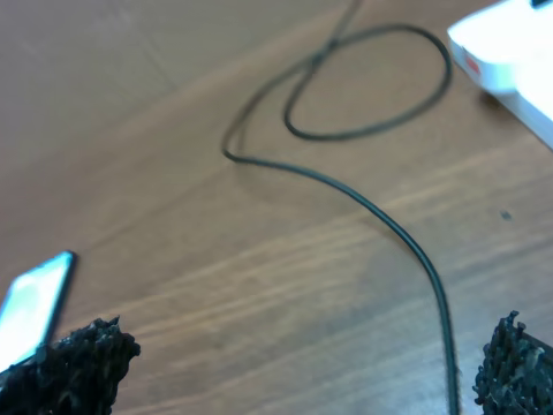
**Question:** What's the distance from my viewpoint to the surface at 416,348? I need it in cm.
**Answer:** The camera is 17.8 cm from the surface at 416,348.

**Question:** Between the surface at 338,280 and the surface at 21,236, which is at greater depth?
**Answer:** The surface at 21,236, it's more distant.

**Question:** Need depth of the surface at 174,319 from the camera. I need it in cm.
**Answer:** Somewhere near 27.2 cm.

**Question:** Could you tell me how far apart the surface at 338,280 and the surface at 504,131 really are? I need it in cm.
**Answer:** It's about 14.7 cm.

